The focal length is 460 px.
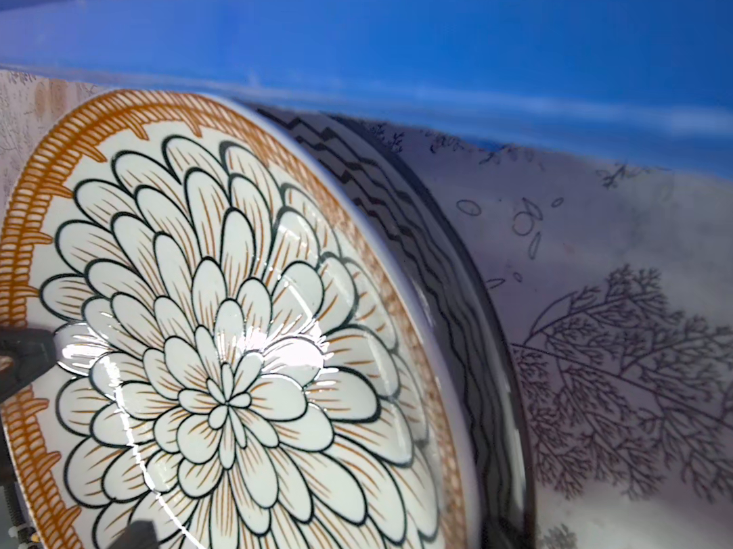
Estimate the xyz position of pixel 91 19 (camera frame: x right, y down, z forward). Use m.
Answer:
(-0.047, -0.041, 0.075)

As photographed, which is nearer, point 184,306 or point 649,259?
point 649,259

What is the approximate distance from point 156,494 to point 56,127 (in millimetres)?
145

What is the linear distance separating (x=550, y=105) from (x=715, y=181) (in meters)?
0.097

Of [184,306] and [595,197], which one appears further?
[184,306]

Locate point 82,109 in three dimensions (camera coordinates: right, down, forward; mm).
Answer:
(-97, -52, 147)

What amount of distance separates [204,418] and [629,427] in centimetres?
14.3

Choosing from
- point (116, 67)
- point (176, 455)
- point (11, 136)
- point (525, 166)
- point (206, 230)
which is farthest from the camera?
point (11, 136)

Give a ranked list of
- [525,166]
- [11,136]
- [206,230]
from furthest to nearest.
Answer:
[11,136]
[206,230]
[525,166]

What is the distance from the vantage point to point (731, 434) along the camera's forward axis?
10.8 cm

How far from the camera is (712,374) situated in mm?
110

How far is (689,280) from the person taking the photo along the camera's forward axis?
0.367 feet

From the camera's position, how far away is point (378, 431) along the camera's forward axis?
139 millimetres

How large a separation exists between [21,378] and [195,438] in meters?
0.079

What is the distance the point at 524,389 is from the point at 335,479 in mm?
66

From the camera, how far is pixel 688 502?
0.113 meters

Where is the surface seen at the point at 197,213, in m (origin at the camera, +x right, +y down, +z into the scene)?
(-0.061, -0.020, 0.158)

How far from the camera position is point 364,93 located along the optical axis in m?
0.044

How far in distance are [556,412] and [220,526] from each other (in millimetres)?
135

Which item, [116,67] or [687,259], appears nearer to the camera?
[116,67]

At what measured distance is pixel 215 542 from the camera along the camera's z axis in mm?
178

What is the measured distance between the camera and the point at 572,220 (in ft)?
0.413

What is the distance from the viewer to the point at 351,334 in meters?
0.138
